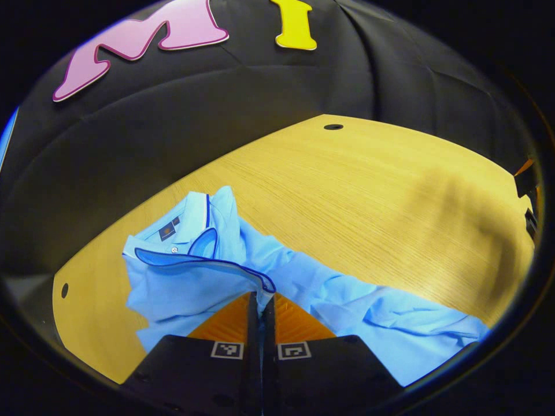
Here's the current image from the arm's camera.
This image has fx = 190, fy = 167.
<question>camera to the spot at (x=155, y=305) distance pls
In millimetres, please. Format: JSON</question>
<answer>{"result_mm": 132}</answer>
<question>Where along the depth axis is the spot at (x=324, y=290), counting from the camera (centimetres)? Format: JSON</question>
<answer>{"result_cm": 13.3}</answer>
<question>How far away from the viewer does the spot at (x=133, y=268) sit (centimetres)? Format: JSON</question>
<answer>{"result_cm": 17.9}</answer>
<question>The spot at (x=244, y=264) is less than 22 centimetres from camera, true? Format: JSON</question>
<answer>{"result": true}</answer>
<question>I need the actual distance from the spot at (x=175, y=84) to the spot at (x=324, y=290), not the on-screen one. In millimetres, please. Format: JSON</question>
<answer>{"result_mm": 403}</answer>
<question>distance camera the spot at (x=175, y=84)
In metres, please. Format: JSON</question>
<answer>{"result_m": 0.221}</answer>
